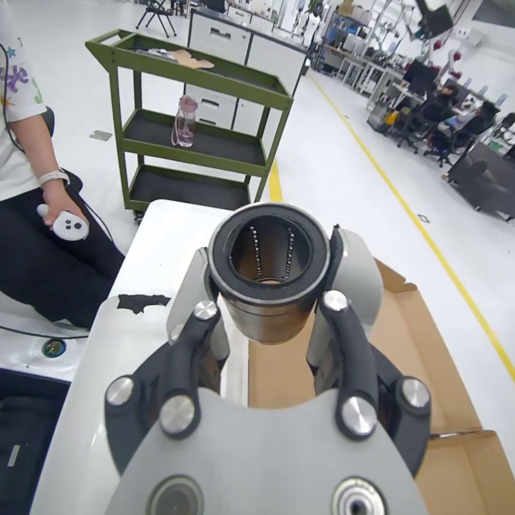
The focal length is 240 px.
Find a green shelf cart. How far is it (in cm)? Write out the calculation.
Position in the image: (144, 134)
Endpoints: (147, 204), (195, 51)
Span in pixels = √((195 - 147)² + (204 - 51)²) = 160 px
Actual span ≈ 71.3 cm
Distance = focal length × actual span / span in pixels = 240 × 71.3 / 160 = 107.0 cm
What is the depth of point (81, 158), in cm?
140.8
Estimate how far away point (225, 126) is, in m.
1.754
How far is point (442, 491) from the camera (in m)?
0.309
